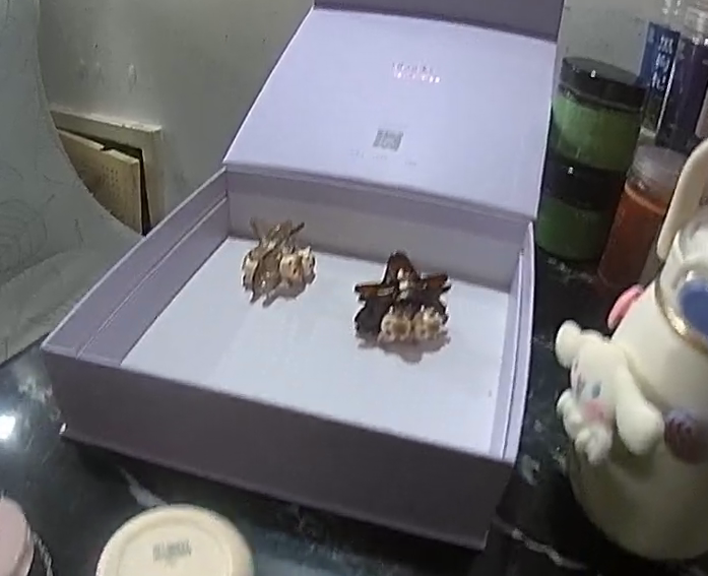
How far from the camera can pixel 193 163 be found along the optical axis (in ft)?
3.072

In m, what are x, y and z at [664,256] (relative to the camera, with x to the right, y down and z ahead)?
(0.133, -0.020, 0.248)

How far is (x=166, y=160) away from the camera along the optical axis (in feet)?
3.188

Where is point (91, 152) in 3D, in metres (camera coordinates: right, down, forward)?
(-0.454, -0.258, 1.026)

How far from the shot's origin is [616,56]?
1.731 ft

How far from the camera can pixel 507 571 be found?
0.253m

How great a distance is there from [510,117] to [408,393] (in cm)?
24.1

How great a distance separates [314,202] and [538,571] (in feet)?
0.956

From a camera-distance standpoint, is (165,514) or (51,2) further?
(51,2)

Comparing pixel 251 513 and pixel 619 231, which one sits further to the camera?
pixel 619 231

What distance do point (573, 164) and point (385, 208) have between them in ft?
0.498

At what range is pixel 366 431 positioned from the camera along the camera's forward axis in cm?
24.3

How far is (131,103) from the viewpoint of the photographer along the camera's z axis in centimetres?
96.3

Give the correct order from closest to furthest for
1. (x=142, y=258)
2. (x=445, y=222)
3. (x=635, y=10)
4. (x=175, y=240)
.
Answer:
(x=142, y=258), (x=175, y=240), (x=445, y=222), (x=635, y=10)

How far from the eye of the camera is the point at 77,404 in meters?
0.283

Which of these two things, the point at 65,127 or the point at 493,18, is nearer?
the point at 493,18

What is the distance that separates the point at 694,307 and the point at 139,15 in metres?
0.911

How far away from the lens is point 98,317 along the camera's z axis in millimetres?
316

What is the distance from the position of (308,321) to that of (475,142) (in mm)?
182

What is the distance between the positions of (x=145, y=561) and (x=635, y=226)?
0.375m

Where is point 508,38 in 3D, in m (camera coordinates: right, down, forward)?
(0.134, -0.228, 0.515)

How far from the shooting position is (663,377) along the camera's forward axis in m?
0.216

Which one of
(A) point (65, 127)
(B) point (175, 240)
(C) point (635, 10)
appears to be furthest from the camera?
(A) point (65, 127)
